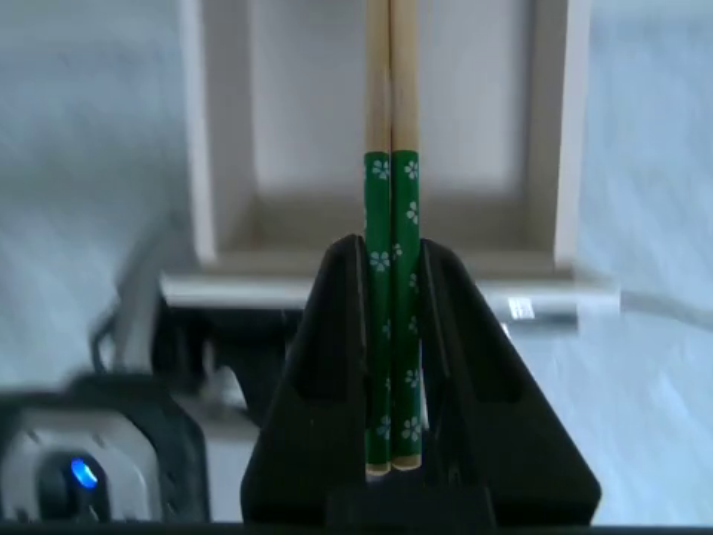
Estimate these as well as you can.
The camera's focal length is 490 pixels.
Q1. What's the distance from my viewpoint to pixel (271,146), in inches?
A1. Estimated at 23.0 in.

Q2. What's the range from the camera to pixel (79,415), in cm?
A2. Estimated at 42.7 cm.

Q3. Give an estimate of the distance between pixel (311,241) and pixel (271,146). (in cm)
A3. Roughly 12.5 cm in a straight line.

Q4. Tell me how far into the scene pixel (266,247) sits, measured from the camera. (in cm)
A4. I'd say 61.0 cm.

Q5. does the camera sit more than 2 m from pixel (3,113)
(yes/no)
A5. no

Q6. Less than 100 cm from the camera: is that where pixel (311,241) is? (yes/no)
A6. yes

